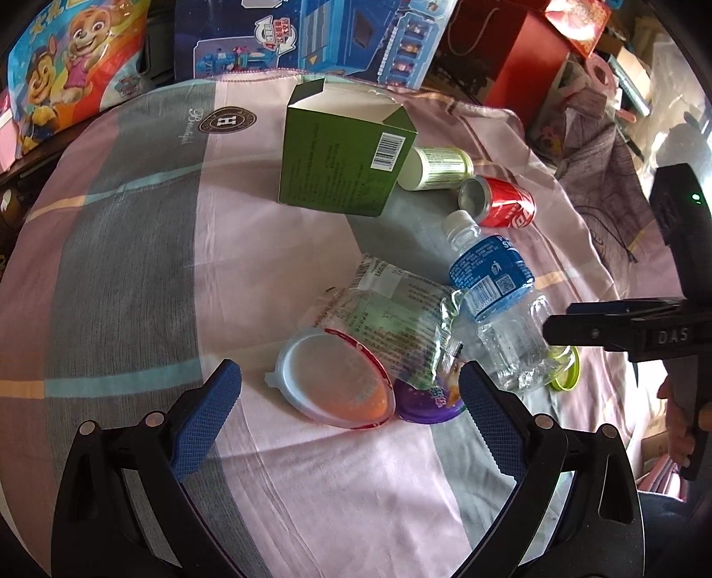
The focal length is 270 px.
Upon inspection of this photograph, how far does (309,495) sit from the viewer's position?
4.94 inches

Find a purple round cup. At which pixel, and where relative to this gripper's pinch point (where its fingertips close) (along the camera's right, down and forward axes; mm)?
[427, 403], offset (51, 38, 27)

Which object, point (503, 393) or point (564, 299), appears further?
point (564, 299)

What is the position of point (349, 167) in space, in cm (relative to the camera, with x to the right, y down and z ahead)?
(0.1, -9.6, 20.0)

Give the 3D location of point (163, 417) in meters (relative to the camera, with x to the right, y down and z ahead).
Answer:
(-0.059, 0.041, 0.065)

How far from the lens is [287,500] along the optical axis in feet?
0.397

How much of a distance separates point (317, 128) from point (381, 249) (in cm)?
11.4

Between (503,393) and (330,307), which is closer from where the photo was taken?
(503,393)

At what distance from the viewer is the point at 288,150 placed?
7.36 inches

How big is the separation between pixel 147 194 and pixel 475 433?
365 mm

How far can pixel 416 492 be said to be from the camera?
0.450 ft

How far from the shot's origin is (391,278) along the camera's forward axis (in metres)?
0.180

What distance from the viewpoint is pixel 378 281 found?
181mm

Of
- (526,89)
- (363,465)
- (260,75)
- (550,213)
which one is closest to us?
(363,465)

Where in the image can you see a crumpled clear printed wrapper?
(396, 320)

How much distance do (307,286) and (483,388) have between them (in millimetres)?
142

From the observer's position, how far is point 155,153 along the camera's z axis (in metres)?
0.243

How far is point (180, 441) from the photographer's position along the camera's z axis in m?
0.058

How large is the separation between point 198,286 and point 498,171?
1.410 ft
